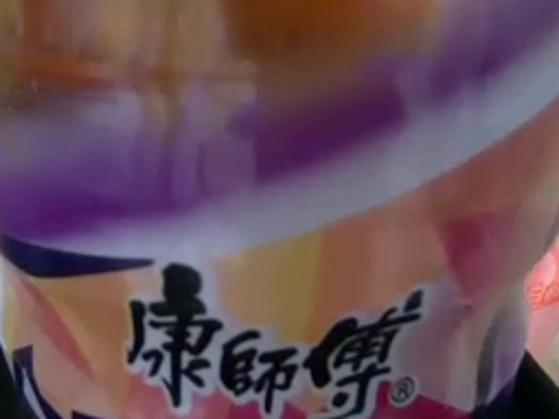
**For this image, determine the depth of pixel <535, 211>. (Unit: millimeters) No need to be exact.**
Pixel <535, 211> sits about 71 mm away.

**Tell me how far into the scene pixel <522, 213> sits, measured from the camera. (Unit: millimeters) No need to be exact.**
Somewhere near 70 mm.

**At what distance from the camera does pixel <14, 141> appear, in millimeters? No need to be exact.**
I'd say 61 mm.

